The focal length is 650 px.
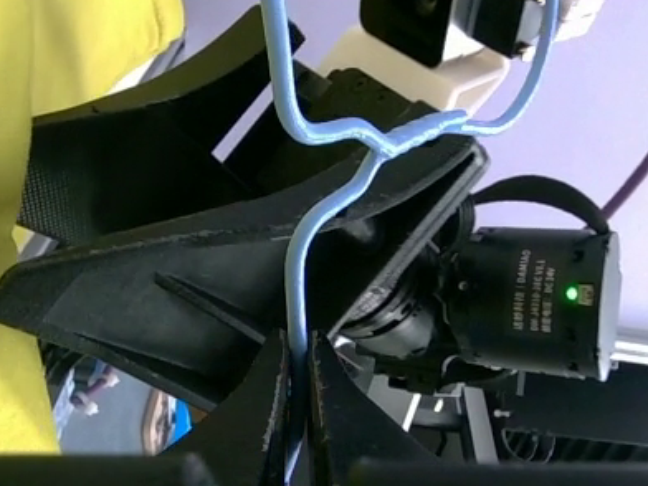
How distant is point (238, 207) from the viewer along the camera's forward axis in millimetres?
162

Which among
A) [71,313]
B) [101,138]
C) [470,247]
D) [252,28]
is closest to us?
[71,313]

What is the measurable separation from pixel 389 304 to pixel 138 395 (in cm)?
44.9

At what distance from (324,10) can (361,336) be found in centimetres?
43.9

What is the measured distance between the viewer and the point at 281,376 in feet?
0.38

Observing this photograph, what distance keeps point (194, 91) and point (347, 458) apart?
0.513 ft

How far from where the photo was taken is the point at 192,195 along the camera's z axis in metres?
0.23

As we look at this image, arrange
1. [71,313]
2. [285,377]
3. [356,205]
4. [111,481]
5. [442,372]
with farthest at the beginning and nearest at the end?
[442,372], [356,205], [71,313], [285,377], [111,481]

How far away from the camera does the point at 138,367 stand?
159 mm

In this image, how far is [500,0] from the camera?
0.20 metres

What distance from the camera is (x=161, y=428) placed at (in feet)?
2.32

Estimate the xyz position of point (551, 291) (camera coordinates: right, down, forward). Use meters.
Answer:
(0.081, 0.018, 0.232)

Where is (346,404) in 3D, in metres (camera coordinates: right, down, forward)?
(0.003, 0.025, 0.099)

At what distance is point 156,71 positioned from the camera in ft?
1.73

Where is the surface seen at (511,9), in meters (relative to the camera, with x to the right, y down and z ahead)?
(0.058, -0.072, 0.205)

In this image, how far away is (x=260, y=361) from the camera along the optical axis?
12.3 cm

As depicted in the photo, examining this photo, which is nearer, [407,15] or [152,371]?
[152,371]

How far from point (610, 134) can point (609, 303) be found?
501 millimetres

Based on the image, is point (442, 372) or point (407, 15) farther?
point (442, 372)

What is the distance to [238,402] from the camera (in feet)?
0.33

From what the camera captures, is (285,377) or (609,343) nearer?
(285,377)

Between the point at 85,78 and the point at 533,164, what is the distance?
54.4 cm
